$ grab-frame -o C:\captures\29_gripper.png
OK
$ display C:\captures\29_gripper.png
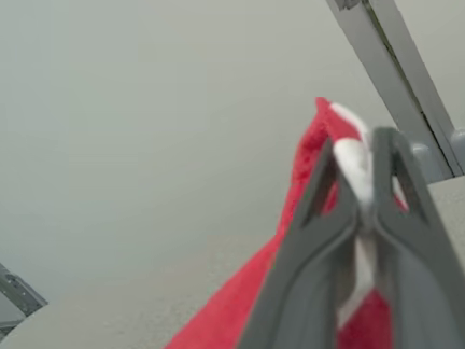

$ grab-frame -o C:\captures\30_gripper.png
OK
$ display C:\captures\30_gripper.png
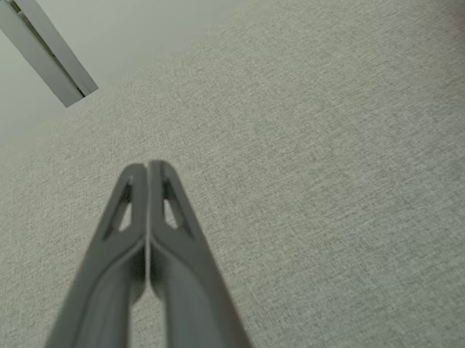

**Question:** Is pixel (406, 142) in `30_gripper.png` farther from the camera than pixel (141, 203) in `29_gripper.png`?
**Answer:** No

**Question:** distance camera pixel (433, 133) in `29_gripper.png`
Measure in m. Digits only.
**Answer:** 0.72

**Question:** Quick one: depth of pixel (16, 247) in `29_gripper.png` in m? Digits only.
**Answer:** 1.25

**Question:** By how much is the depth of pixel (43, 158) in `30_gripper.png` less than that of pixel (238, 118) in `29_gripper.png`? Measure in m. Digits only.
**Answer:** 0.45

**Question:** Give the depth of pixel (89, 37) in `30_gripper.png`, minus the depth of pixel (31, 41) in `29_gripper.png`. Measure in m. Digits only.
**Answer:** -0.16

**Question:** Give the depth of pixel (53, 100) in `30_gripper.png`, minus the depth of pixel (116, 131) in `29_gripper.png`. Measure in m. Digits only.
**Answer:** -0.18

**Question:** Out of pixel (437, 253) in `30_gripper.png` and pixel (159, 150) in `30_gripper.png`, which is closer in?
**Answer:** pixel (437, 253) in `30_gripper.png`

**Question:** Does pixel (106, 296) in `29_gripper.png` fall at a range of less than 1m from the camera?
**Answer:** Yes

